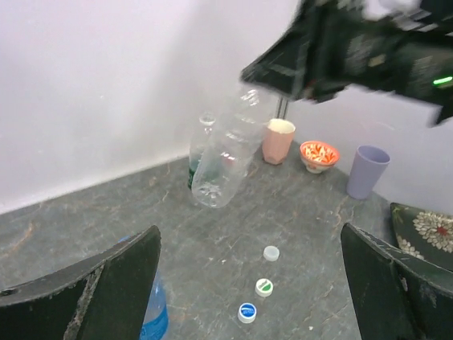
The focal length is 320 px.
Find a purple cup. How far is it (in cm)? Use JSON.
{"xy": [372, 160], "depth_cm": 82.7}
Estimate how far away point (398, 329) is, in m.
0.09
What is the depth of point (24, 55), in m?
0.54
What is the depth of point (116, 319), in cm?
10.1
